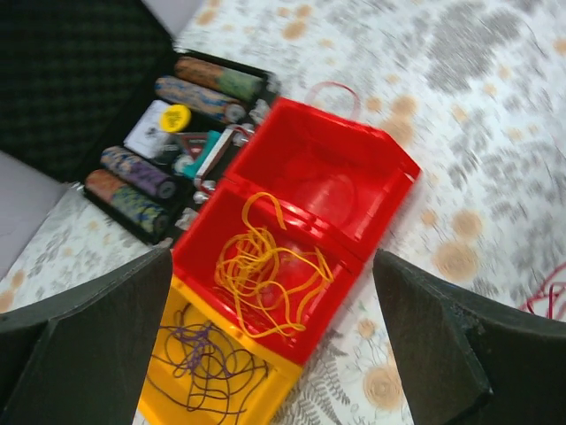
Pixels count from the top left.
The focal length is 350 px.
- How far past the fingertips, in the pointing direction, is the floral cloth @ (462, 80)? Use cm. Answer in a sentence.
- The along-axis distance from the fingertips to the floral cloth @ (462, 80) works out to 32.3 cm.
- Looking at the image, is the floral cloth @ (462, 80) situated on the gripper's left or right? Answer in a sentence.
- With the gripper as reference, the floral cloth @ (462, 80) sits to the right.
